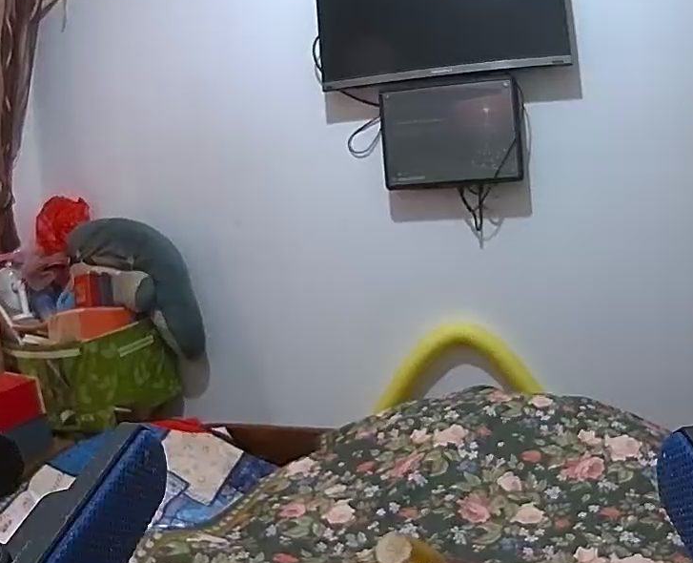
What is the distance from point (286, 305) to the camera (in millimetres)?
1924

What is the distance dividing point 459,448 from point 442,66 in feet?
3.677

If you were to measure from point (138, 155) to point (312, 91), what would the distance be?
71.4 centimetres

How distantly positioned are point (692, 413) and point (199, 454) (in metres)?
1.406

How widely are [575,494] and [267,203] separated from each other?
4.664 feet

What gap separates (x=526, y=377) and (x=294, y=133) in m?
1.038

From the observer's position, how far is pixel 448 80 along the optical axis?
1.566 metres

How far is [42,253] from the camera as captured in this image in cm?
203.4

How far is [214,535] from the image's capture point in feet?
2.483

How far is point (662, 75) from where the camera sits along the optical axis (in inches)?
55.81

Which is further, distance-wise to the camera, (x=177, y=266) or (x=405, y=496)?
(x=177, y=266)

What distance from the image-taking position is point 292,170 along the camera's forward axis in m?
1.842

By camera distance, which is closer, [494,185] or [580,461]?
[580,461]

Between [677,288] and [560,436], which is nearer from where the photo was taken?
[560,436]

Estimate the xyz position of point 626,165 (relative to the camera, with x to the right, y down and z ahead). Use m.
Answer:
(0.779, -0.325, 1.500)

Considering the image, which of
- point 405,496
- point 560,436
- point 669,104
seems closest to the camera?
point 405,496

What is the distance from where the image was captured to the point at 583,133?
1527 mm

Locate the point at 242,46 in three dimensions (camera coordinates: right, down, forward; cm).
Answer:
(-35.8, -77.3, 183.5)

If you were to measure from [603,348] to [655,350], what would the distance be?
0.159 metres

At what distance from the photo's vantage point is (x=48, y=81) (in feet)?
7.073

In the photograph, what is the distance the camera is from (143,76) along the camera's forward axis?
198.6 centimetres

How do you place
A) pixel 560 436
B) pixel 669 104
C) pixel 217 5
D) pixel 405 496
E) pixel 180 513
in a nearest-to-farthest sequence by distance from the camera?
pixel 405 496 → pixel 560 436 → pixel 180 513 → pixel 669 104 → pixel 217 5

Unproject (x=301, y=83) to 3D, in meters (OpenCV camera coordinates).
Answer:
(-0.149, -0.619, 1.787)
